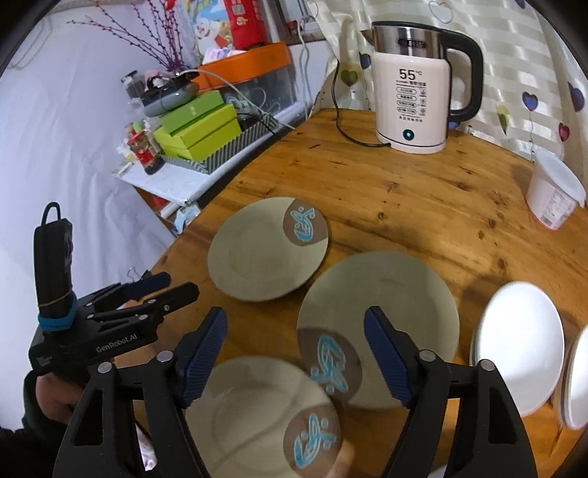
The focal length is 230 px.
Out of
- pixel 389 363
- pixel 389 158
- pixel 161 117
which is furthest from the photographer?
pixel 161 117

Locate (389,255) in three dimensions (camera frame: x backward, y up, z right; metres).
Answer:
(-0.217, -0.016, 0.098)

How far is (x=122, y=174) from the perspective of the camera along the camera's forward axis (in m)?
0.72

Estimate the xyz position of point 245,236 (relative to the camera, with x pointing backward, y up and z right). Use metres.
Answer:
(-0.292, 0.003, -0.064)

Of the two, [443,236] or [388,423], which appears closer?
[388,423]

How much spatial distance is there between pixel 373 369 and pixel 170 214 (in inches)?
37.52

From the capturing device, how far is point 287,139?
466mm

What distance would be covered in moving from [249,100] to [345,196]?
1.383ft

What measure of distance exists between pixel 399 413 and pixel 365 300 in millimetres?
115

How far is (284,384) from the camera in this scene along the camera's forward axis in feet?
0.56

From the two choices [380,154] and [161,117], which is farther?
[161,117]

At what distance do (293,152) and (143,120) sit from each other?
65.7cm

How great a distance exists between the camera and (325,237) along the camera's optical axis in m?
0.25

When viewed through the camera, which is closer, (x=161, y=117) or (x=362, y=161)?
(x=362, y=161)

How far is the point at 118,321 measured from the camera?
0.12m

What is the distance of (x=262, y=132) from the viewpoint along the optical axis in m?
0.51

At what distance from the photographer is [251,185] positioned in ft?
1.25

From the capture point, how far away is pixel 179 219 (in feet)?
2.50

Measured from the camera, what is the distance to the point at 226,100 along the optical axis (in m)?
0.48

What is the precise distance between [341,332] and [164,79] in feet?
2.08

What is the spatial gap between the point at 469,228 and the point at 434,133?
187 millimetres

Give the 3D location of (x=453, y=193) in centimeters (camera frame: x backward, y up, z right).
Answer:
(-27.0, 6.9, 23.4)

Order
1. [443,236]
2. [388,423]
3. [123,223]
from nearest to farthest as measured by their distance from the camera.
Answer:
[388,423] → [443,236] → [123,223]
